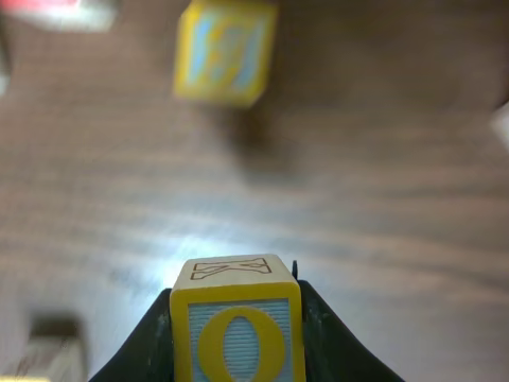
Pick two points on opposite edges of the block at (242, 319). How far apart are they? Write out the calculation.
Actual size ≈ 2.9 cm
Edges: (172, 324), (300, 316)
Size in pixels = √((300 - 172)² + (324 - 316)²) = 128 px
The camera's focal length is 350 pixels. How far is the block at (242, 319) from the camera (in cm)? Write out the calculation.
Depth = focal length · actual size / size in pixels = 350 · 2.9 / 128 = 7.9 cm
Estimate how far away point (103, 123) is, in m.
0.160
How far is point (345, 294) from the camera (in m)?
0.169
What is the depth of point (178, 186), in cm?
16.3
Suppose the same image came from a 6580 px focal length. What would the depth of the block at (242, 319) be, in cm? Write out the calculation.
Depth = focal length · actual size / size in pixels = 6580 · 2.9 / 128 = 149.1 cm
